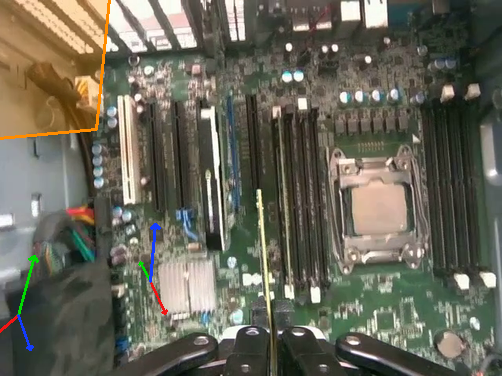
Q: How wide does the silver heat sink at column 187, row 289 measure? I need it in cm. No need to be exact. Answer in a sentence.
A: The silver heat sink at column 187, row 289 is approximately 4 centimeters in width.
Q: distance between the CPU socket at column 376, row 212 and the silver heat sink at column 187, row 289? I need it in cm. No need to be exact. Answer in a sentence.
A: The direct distance between the CPU socket at column 376, row 212 and the silver heat sink at column 187, row 289 works out to 16 centimeters.
